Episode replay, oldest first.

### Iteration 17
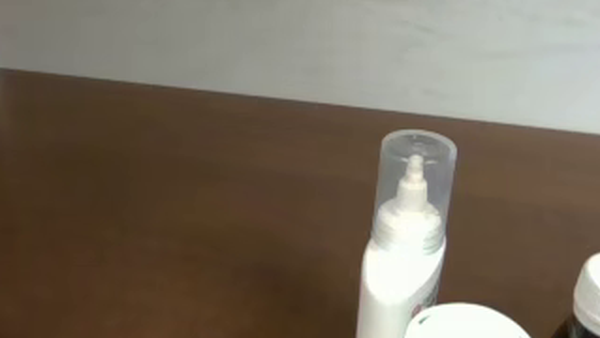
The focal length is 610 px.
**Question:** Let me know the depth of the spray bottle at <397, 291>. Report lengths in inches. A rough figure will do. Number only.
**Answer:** 9

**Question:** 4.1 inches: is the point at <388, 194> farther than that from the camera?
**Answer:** yep

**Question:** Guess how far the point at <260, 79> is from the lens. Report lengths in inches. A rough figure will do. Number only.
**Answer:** 26


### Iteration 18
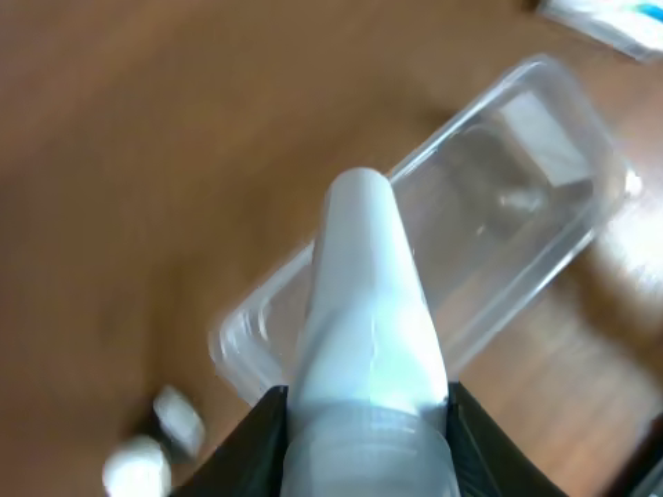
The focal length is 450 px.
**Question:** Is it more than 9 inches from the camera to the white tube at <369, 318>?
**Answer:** nope


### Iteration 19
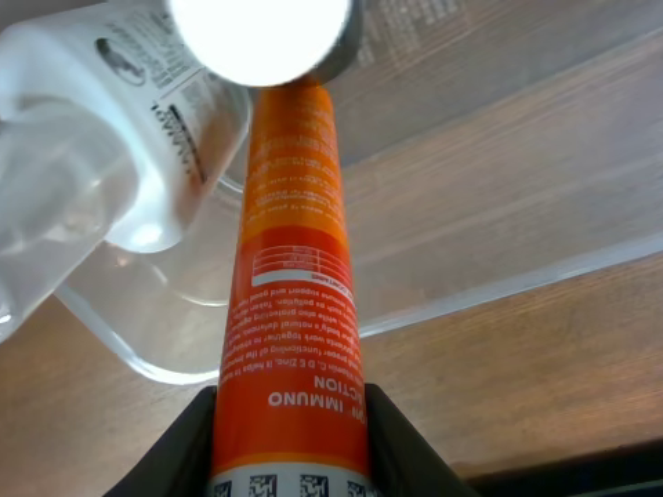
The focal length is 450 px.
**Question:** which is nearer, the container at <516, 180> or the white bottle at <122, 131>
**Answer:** white bottle


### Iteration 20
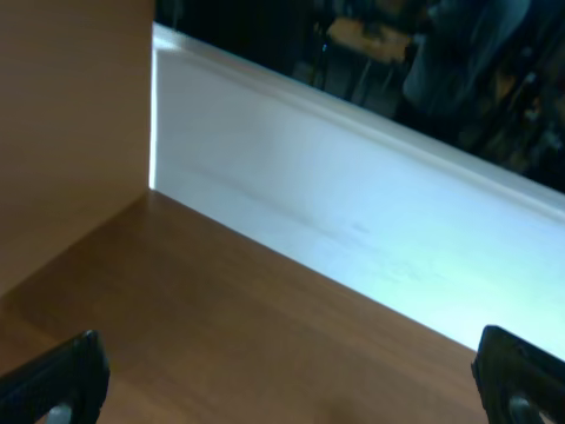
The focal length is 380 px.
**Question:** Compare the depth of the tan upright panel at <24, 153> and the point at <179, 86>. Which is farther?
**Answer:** point at <179, 86>

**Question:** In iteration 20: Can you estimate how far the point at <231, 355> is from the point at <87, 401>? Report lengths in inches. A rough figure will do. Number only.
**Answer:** 26

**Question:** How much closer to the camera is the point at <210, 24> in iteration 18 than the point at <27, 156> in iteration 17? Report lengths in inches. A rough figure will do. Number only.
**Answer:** 6

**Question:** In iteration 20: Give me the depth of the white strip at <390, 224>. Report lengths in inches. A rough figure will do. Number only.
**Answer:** 30

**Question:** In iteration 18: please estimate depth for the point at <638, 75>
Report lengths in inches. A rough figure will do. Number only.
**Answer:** 17

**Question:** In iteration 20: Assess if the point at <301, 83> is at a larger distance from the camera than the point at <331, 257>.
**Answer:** nope

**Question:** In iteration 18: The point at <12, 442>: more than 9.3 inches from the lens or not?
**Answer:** yep

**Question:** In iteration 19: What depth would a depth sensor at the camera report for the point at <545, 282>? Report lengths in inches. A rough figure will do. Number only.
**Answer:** 9

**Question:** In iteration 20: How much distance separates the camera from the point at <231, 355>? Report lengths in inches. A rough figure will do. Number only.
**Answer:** 28

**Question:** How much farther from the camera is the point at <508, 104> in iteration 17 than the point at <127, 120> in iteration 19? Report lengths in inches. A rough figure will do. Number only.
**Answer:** 20

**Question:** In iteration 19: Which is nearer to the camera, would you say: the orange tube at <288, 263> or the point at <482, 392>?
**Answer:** orange tube at <288, 263>

